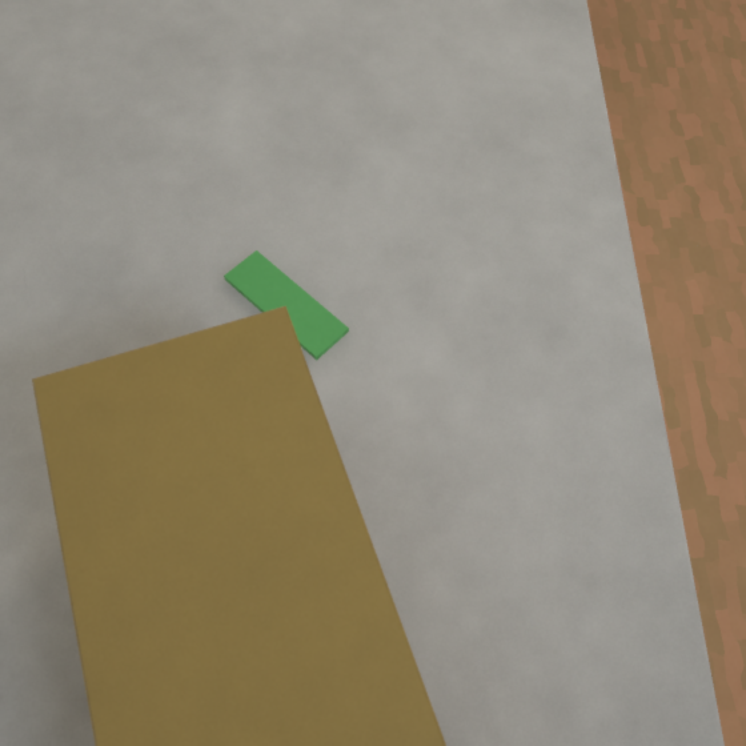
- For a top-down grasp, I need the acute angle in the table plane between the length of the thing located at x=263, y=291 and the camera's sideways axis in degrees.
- Around 43 deg.
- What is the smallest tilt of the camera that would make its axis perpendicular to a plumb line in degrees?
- Around 64 deg.
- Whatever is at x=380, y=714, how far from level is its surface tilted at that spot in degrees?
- Around 0 deg.
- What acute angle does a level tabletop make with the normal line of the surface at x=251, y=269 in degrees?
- Around 90 deg.
